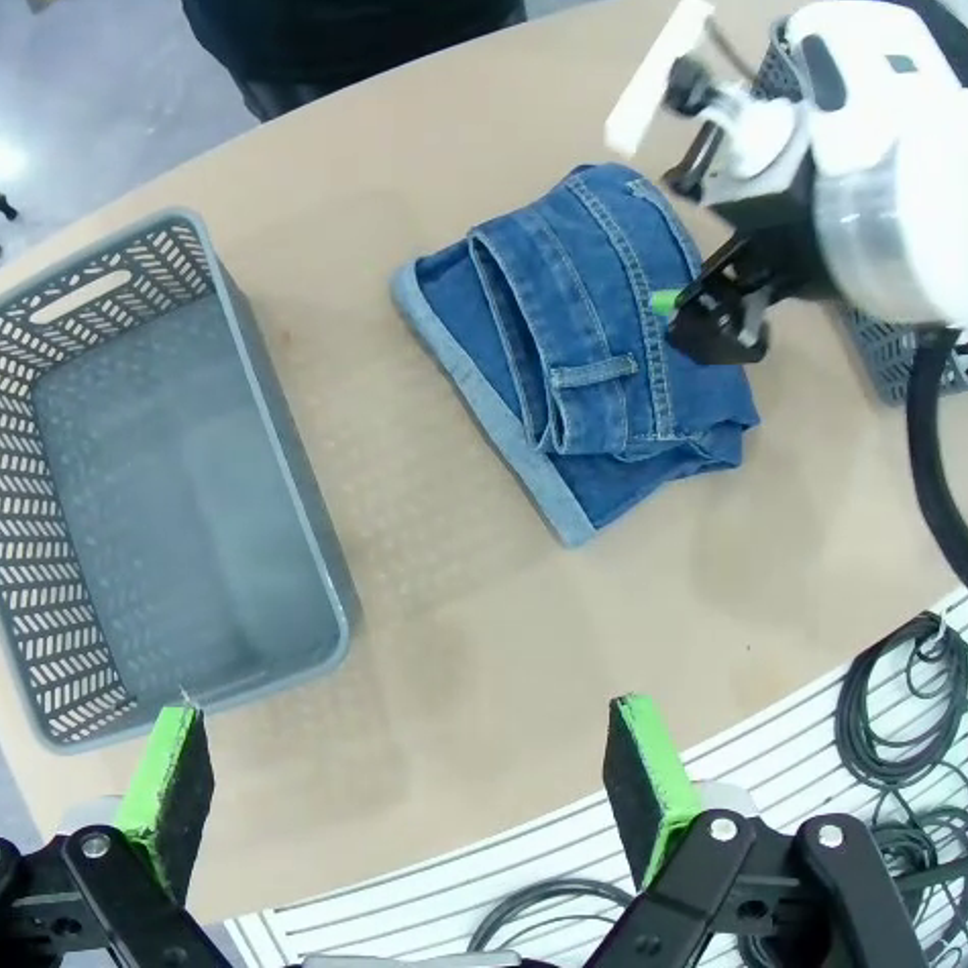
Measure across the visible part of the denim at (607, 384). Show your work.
True size ≈ 21.0 cm
Edge pixels: (512, 215), (663, 483)
Size in pixels = sqrt((663 - 512)^2 + (483 - 215)^2) = 308 px
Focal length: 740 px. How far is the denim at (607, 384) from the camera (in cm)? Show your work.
Depth = focal length * true size / size in pixels = 740 * 21.0 / 308 = 50.5 cm
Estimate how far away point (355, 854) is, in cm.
51.6
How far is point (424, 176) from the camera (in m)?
0.551
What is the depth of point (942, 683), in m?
0.596
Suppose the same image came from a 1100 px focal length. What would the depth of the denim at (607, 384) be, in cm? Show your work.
Depth = focal length * true size / size in pixels = 1100 * 21.0 / 308 = 75.0 cm
